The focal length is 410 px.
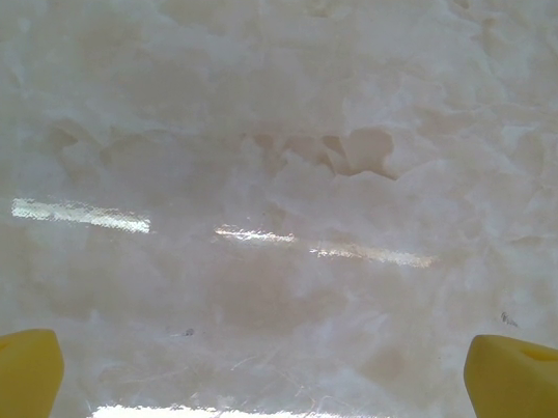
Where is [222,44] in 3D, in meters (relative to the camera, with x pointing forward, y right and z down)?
(0.205, -0.029, -0.084)

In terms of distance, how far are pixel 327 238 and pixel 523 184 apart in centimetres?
12.4

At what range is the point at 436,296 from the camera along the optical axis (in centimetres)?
22.8

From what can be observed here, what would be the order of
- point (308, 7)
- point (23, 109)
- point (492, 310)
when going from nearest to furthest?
1. point (23, 109)
2. point (308, 7)
3. point (492, 310)

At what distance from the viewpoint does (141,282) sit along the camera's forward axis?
194 mm

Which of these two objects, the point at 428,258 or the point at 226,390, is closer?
the point at 226,390

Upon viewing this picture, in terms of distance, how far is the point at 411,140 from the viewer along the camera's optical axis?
0.744 feet

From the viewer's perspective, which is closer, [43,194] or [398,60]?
[43,194]

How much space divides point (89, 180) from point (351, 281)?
14.1cm

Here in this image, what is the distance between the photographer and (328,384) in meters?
0.21

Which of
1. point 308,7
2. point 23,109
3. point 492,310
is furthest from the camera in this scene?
point 492,310

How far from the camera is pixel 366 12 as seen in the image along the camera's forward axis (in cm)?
22.3

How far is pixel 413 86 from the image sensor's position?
0.748 feet

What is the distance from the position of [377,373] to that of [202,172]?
14.0cm

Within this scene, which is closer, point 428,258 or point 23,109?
point 23,109

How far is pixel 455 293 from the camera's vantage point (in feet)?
0.76

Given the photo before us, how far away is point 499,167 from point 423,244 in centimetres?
6.5

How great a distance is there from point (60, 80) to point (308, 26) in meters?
0.13

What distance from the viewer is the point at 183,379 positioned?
198mm

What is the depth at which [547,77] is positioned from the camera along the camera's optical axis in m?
0.25

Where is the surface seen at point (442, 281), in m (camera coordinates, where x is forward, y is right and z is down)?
(0.229, 0.090, 0.040)

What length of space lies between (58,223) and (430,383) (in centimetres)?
21.0

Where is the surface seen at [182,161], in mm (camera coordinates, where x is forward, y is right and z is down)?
(199, -48, -24)
